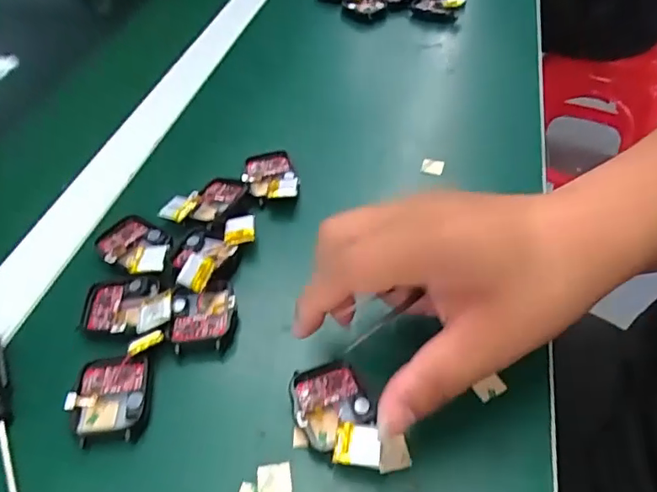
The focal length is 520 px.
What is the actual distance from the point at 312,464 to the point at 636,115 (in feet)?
3.84

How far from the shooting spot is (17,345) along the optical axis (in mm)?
293

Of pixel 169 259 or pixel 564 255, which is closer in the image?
pixel 564 255

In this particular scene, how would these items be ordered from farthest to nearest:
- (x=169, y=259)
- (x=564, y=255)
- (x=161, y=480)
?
(x=169, y=259) > (x=161, y=480) > (x=564, y=255)

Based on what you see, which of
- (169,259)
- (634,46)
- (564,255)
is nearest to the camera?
(564,255)

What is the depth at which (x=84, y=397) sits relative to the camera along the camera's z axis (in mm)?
266

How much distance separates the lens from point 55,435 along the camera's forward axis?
25.8 centimetres

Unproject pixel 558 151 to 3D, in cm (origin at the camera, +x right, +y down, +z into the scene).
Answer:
(64.9, -26.8, 148.1)

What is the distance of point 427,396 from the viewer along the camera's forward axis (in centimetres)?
22.1

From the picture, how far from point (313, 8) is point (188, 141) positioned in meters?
0.21

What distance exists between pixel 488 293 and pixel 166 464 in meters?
0.17

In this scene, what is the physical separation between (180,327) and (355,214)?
0.12m

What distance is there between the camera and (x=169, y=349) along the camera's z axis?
284 millimetres

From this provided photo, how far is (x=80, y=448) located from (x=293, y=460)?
103mm

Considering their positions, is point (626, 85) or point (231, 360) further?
point (626, 85)

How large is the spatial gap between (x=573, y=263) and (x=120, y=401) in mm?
227

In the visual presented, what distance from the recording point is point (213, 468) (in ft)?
0.82

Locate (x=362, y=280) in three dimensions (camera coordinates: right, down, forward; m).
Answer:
(0.015, 0.015, 0.231)

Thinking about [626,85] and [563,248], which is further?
[626,85]

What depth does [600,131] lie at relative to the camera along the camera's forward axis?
1.50 metres

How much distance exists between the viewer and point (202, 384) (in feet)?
0.91

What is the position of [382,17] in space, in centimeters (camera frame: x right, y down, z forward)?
(5.7, -24.1, 55.1)

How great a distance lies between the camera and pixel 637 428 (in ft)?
1.00
